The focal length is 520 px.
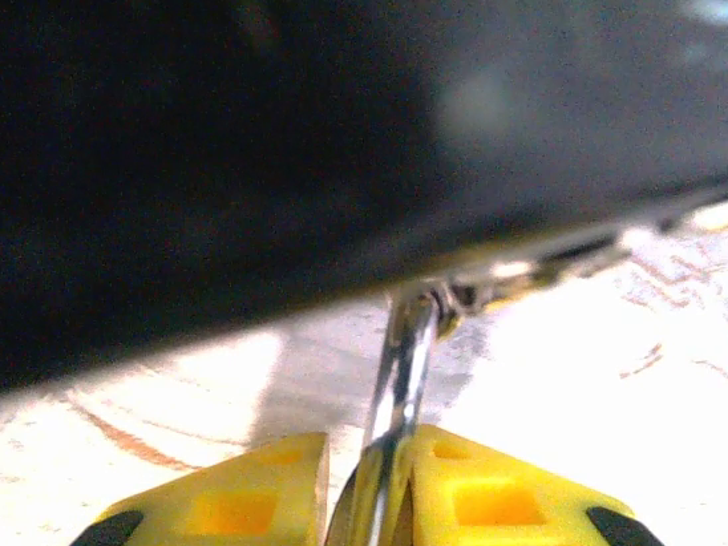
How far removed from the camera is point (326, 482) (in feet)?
0.29

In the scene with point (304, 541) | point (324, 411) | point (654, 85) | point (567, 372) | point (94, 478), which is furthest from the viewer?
point (654, 85)

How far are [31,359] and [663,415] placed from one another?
6.44 inches

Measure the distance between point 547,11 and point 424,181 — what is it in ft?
0.24

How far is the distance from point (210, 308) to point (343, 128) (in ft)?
0.15

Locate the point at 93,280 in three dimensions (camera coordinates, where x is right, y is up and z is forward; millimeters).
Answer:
(-43, -1, 81)

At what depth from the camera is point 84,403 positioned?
0.08 m

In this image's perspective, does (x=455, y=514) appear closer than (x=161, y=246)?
Yes

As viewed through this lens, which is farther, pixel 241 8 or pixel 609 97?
pixel 609 97

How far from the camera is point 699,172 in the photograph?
0.17m

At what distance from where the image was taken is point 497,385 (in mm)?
126

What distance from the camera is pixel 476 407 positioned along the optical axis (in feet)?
0.40

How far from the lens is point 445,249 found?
0.390ft

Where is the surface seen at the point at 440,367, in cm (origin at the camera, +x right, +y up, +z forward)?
(1.7, -2.1, 11.8)

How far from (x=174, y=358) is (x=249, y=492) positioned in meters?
0.03

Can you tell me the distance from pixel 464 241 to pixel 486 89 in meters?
0.04

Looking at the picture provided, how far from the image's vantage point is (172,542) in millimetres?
58

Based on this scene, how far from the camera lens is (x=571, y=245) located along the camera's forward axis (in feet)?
0.46

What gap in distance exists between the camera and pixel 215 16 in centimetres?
9.4

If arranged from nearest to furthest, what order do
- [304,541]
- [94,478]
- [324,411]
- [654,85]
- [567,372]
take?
[304,541]
[94,478]
[324,411]
[567,372]
[654,85]

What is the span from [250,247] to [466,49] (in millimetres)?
77

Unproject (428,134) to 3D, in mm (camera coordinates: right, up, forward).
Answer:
(15, 31, 118)

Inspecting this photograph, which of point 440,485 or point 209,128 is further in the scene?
point 209,128
